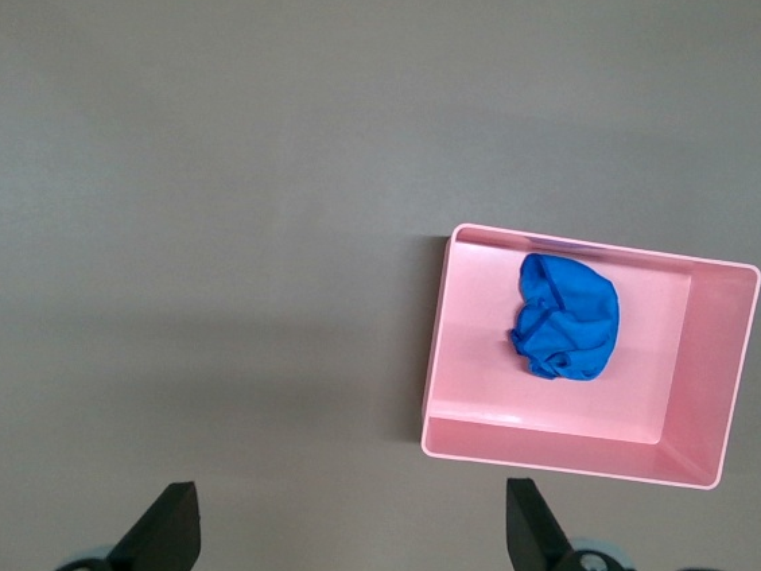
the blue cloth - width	10.8 centimetres
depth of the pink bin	64.7 centimetres
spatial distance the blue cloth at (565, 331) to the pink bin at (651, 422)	18.5 centimetres
